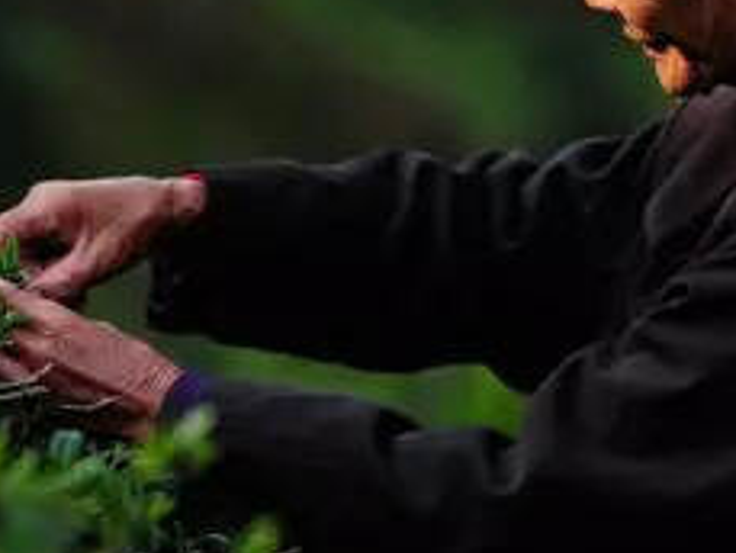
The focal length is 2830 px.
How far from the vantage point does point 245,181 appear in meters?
2.91

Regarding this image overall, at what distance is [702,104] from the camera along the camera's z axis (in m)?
2.86

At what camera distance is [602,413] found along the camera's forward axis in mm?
2314

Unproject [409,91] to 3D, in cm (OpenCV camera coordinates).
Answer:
(19, -84, 1290)

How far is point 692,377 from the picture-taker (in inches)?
90.7

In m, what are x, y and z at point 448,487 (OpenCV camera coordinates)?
(0.07, 0.17, 2.30)

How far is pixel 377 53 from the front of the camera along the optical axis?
509 inches

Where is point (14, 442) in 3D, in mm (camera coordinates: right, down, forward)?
(-282, 132, 2281)

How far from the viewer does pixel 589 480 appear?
229 centimetres

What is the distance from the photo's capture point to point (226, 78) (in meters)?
12.0

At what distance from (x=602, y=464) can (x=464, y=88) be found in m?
11.2

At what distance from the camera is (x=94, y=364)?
7.55ft

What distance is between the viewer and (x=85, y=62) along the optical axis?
11.3 meters

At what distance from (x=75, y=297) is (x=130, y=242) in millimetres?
112
